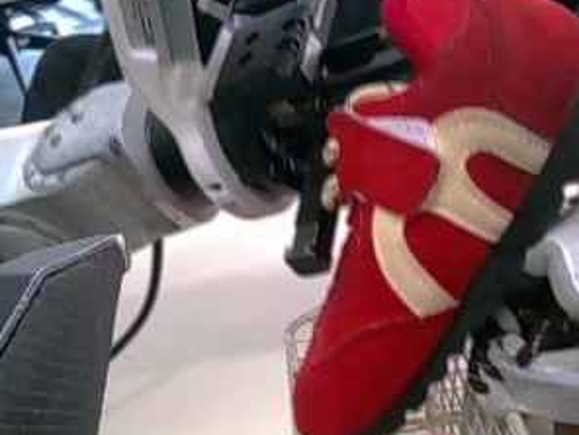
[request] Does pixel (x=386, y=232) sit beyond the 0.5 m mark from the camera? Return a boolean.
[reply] false
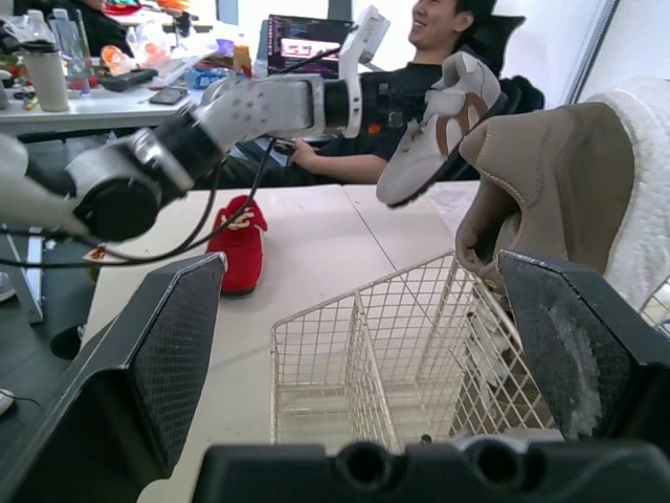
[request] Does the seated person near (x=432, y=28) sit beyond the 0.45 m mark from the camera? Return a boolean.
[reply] true
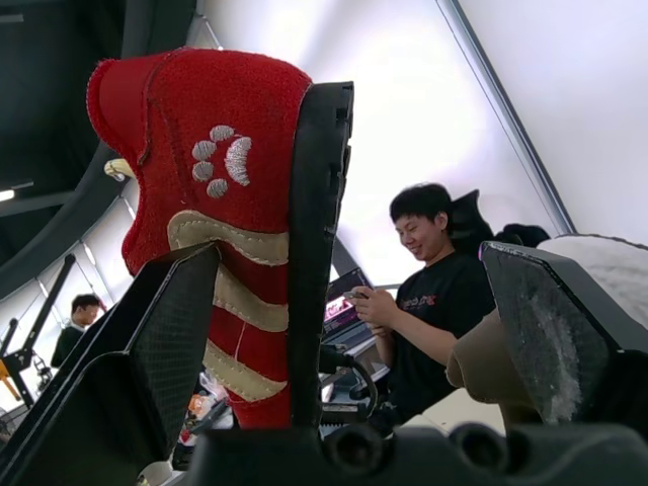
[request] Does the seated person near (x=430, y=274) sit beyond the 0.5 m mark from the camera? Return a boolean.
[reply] true
